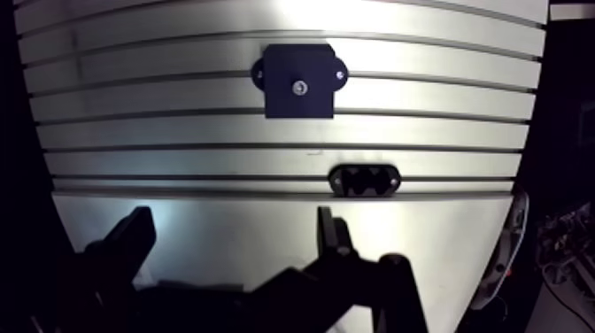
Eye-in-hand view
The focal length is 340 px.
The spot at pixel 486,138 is 0.000 metres above the tabletop.
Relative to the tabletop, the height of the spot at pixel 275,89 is 0.070 metres.
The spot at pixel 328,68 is 0.070 metres above the tabletop.
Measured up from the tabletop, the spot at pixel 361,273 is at 0.332 metres.
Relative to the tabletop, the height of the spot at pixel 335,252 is 0.325 metres.
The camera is 0.422 metres above the tabletop.
